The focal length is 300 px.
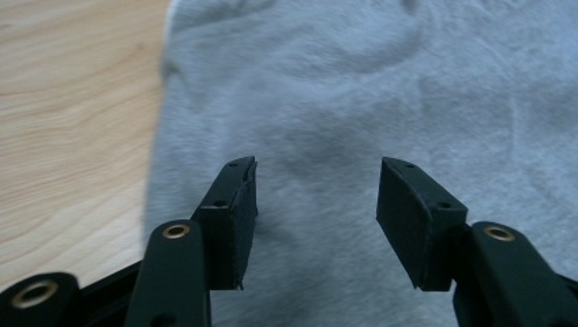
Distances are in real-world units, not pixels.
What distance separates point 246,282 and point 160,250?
4.9 centimetres

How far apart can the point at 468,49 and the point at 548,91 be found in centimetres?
4.9

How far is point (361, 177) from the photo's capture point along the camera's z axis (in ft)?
0.438

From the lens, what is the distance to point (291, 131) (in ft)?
0.466

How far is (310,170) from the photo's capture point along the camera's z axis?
0.469 feet

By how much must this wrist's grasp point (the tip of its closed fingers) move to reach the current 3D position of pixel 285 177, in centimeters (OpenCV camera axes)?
(-1.2, 0.0, 2.1)

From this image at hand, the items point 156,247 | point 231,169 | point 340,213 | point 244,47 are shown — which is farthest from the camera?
point 244,47

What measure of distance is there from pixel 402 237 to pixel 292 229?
0.054 metres

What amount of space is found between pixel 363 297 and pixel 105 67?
190mm

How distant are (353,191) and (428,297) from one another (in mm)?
50

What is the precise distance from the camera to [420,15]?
192 mm

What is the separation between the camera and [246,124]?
0.487 ft

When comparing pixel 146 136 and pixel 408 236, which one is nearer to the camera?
pixel 408 236

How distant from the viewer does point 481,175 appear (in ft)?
0.466

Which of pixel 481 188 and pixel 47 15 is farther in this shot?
pixel 47 15

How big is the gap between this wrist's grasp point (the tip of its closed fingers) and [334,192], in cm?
2.0

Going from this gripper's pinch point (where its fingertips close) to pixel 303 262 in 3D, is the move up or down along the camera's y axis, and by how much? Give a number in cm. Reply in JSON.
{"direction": "down", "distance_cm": 3.5}

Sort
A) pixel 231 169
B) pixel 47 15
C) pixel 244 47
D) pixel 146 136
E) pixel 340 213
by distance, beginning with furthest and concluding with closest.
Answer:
pixel 47 15, pixel 244 47, pixel 146 136, pixel 340 213, pixel 231 169

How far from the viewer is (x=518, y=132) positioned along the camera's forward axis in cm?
15.3

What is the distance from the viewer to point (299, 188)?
0.448 feet

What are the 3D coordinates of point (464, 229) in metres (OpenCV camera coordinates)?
(0.042, 0.016, 0.069)

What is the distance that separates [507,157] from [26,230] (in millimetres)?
230

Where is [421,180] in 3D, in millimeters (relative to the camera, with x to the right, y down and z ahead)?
(38, 5, 83)

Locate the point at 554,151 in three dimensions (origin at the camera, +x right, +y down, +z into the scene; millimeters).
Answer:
(134, -6, 147)

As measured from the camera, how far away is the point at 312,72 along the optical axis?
171mm

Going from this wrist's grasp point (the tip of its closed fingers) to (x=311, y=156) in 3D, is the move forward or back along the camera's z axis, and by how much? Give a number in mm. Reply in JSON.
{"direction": "forward", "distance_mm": 33}

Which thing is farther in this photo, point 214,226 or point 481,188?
point 481,188
